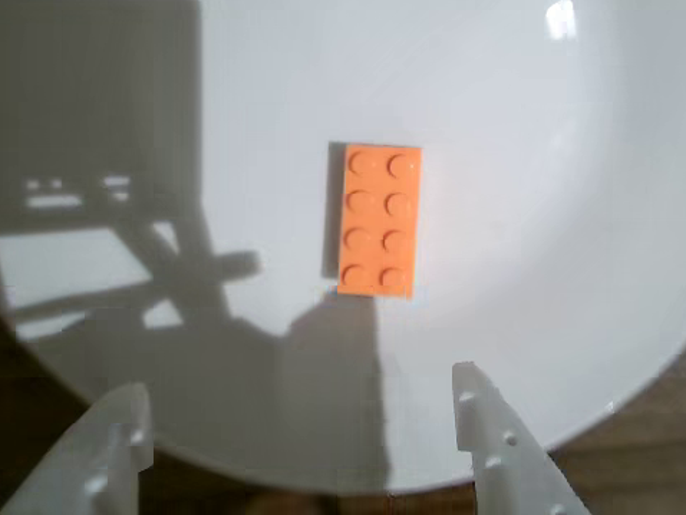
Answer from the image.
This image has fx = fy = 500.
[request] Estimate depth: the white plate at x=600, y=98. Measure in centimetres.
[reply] 12.6 cm
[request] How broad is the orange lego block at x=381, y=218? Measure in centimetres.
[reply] 1.9 cm
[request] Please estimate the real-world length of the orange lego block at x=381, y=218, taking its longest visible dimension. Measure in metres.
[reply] 0.036 m
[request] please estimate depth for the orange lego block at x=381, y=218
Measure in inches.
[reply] 4.8 in
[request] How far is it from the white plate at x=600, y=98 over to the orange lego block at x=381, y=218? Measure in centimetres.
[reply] 6.3 cm
